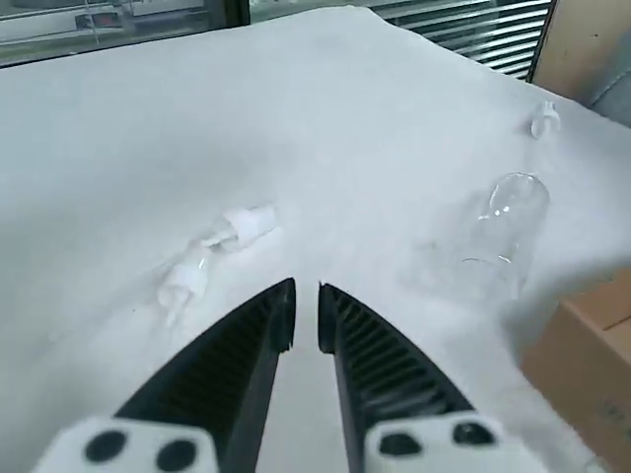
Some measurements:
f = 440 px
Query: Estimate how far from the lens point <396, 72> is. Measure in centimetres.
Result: 50.8
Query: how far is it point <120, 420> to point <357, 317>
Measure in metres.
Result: 0.063
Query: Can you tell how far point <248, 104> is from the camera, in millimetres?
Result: 435
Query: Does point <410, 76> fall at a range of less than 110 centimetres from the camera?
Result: Yes
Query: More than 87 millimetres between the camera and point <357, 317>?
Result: Yes
